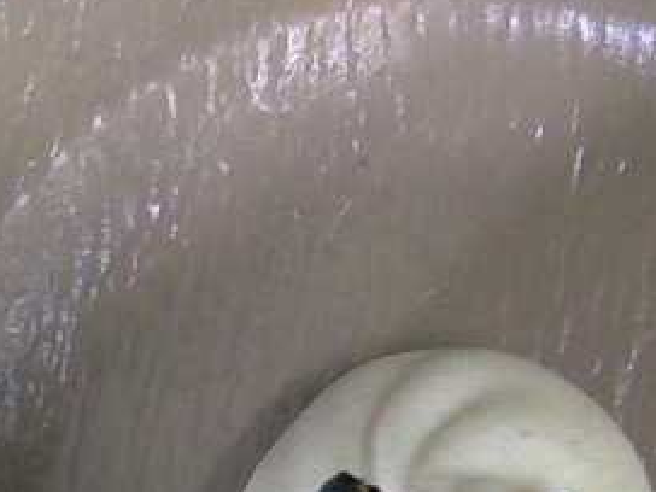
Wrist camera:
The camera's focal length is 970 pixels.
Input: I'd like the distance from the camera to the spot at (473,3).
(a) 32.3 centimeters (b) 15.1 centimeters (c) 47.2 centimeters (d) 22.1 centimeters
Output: (b)
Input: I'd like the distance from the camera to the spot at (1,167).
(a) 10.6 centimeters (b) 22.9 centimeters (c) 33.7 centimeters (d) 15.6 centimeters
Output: (d)
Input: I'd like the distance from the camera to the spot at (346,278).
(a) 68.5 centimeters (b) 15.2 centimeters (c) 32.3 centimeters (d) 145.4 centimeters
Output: (b)
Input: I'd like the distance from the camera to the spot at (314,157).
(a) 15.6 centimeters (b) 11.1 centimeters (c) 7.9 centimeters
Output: (a)
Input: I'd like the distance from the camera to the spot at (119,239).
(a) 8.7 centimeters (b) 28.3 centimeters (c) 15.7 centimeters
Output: (c)
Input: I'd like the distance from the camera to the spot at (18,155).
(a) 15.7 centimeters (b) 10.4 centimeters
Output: (a)
